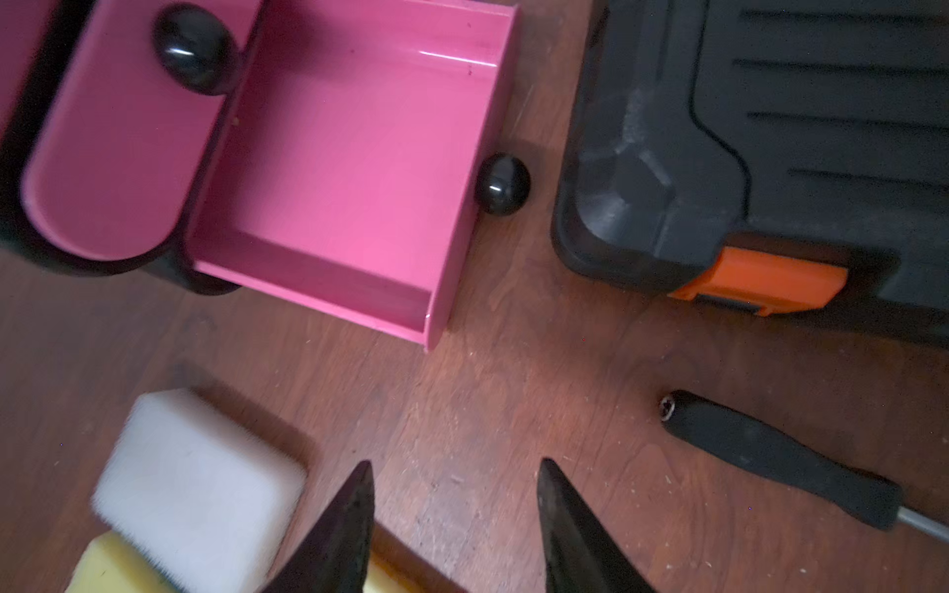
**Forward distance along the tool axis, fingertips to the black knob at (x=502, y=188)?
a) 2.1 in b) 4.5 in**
b)

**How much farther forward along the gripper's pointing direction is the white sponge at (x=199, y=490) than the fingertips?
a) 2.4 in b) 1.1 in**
a)

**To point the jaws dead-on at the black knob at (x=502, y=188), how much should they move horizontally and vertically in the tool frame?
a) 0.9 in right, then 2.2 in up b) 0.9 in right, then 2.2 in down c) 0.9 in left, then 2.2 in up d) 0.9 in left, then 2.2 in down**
a)

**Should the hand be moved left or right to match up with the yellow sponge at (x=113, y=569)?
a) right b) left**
b)

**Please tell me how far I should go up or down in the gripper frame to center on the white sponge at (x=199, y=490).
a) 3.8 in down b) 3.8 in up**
a)

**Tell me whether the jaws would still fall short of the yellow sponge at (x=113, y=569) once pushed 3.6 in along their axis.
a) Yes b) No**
b)

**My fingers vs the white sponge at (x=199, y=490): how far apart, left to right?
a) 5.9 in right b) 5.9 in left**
b)

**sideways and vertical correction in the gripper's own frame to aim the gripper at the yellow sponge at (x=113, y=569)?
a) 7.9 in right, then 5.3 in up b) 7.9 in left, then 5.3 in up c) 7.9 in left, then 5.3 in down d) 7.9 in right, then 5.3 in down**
c)

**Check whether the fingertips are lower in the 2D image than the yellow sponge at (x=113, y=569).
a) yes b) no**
b)

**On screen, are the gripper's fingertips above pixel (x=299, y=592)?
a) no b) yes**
b)

